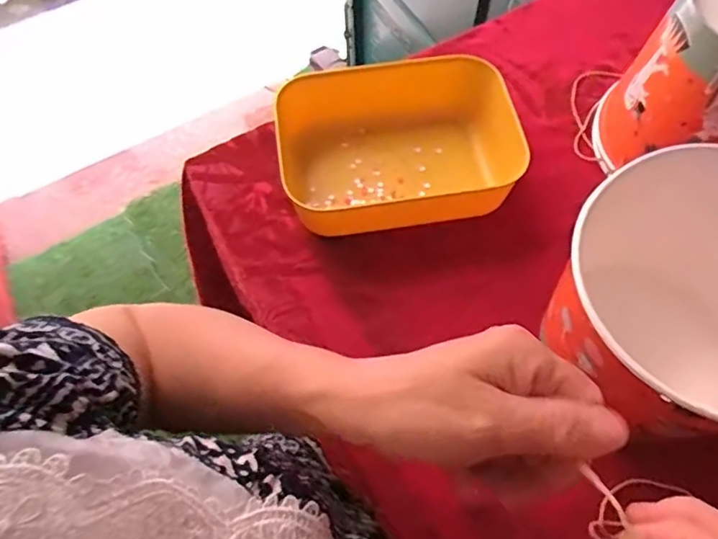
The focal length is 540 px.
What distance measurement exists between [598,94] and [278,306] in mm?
363

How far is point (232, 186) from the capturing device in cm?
47.6

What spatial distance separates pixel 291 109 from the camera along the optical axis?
0.464 metres

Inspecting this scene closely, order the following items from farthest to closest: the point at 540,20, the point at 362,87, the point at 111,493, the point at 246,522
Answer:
the point at 540,20
the point at 362,87
the point at 246,522
the point at 111,493

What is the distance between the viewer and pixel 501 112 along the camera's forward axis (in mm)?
453

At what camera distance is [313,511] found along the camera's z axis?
0.281 meters

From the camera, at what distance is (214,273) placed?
0.530 m

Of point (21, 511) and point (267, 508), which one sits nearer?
point (21, 511)

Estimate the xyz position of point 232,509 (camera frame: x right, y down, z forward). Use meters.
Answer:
(-0.060, 0.114, 0.257)

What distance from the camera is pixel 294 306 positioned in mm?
427

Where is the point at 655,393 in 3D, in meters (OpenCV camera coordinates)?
(0.148, 0.062, 0.269)

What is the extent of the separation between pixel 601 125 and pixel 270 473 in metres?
0.408

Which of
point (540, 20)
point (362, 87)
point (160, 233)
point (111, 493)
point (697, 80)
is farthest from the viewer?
point (160, 233)

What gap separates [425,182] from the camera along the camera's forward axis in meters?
0.477

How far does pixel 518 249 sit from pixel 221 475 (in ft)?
0.941

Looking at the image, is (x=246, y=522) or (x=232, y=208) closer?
(x=246, y=522)

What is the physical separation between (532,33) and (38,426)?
55.3 cm

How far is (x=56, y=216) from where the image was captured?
61.05 inches

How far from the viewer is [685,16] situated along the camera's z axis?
377mm

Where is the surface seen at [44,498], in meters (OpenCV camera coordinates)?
(-0.111, 0.081, 0.191)

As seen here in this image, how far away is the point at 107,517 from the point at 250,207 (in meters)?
0.301

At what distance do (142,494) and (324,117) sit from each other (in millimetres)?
348
